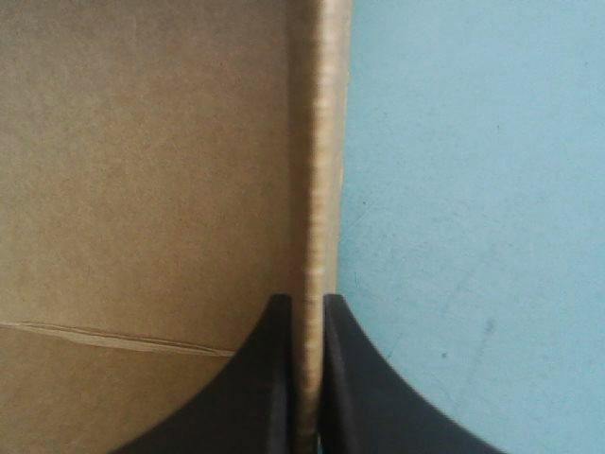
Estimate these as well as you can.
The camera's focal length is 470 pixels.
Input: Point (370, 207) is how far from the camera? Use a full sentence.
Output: In camera coordinates, point (370, 207) has a depth of 340mm.
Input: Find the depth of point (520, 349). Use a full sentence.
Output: The z-distance from the camera to point (520, 349) is 316mm.
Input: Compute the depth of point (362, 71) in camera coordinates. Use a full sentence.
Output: In this image, the depth of point (362, 71) is roughly 357mm.
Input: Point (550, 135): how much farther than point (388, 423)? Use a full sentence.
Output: Point (550, 135) is more remote from the camera than point (388, 423) by 278mm.
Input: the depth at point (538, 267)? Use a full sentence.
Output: The estimated depth of point (538, 267) from the camera is 327mm.
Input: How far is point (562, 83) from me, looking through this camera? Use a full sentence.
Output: Seen from the camera, point (562, 83) lies at a depth of 353mm.
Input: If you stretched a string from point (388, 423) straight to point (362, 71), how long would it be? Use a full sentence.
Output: Measured in 3D, the distance from point (388, 423) to point (362, 71) is 321mm.
